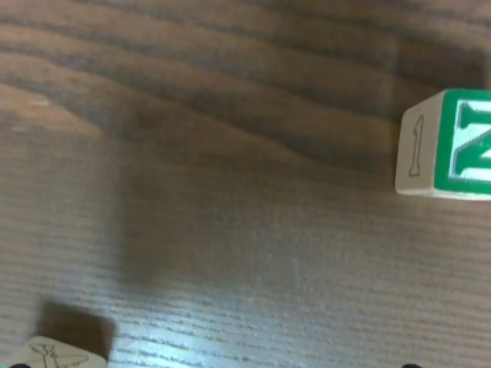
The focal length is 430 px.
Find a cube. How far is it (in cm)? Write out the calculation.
Pixel: (470, 133)
Edge pixels: (465, 199), (475, 90)
Size in the image = √((475 - 465)² + (199 - 90)²) = 109 px
Actual size ≈ 3.1 cm
Depth = focal length · actual size / size in the image = 430 · 3.1 / 109 = 12.2 cm
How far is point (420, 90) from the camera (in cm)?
15.0
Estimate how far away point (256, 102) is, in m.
0.15
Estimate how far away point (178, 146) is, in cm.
15.6
